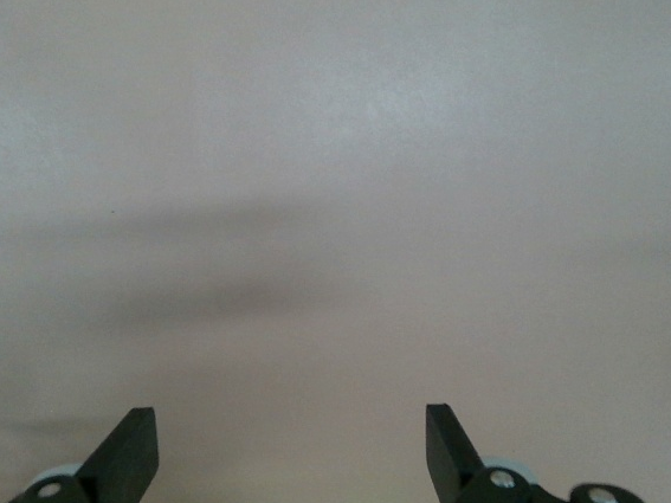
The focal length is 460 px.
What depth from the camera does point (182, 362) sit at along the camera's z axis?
1.865ft

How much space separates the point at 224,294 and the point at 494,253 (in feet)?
1.080

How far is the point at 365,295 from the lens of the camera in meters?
0.560

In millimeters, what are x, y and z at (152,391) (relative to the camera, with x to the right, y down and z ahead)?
(-233, 177, 575)

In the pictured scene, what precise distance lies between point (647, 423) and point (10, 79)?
888mm

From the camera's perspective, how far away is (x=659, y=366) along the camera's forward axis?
0.599 meters

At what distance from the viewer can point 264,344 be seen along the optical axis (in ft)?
1.863

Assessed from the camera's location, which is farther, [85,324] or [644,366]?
[644,366]

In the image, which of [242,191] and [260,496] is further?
[260,496]

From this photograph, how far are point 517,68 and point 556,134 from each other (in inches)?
3.49

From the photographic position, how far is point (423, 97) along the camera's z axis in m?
0.514

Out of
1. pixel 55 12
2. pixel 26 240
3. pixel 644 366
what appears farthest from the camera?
pixel 644 366

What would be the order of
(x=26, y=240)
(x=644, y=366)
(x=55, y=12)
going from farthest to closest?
1. (x=644, y=366)
2. (x=26, y=240)
3. (x=55, y=12)

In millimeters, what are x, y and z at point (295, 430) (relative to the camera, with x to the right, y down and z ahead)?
(-52, 231, 595)

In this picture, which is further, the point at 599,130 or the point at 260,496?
the point at 260,496

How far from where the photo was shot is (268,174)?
524 millimetres

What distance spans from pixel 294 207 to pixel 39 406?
41.4 centimetres

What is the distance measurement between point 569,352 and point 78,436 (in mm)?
640

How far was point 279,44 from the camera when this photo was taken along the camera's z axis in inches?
19.46

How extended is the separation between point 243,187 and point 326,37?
0.190m

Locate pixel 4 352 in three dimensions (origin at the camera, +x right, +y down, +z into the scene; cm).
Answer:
(-41.2, 12.5, 55.5)

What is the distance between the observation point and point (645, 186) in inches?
21.55

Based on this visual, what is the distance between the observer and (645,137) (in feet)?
1.755
